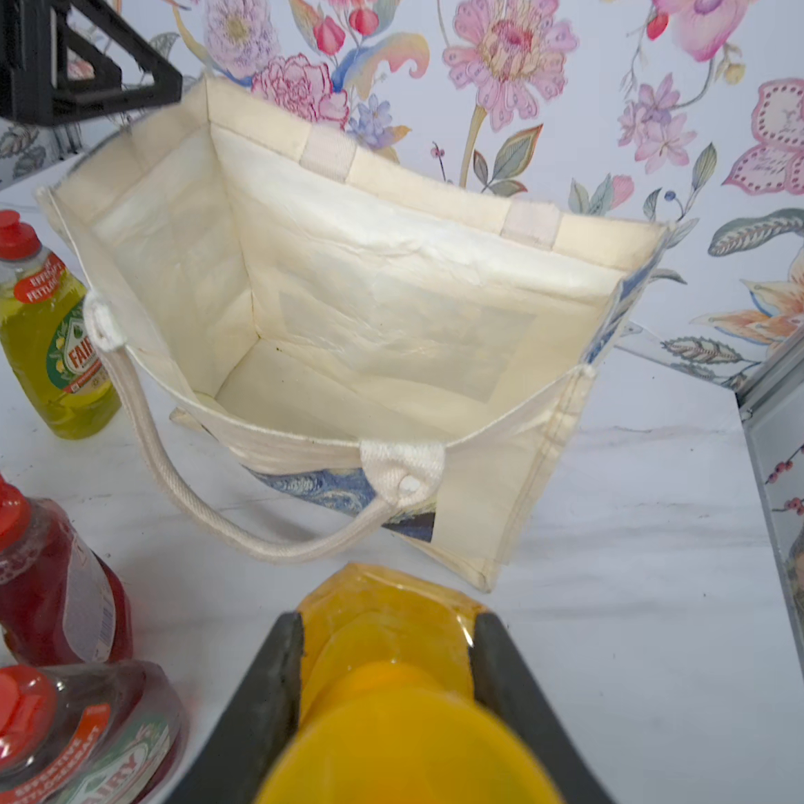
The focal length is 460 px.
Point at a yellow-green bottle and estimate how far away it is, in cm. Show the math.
Position in the image: (53, 326)
Edge pixels: (12, 211), (79, 439)
Size in the image = sqrt((79 - 12)**2 + (439 - 211)**2) = 238 px
Real size ~ 20.3 cm
Depth = focal length * real size / size in the image = 460 * 20.3 / 238 = 39.2 cm
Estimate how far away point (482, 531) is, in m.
0.352
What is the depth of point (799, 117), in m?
0.492
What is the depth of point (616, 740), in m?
0.369
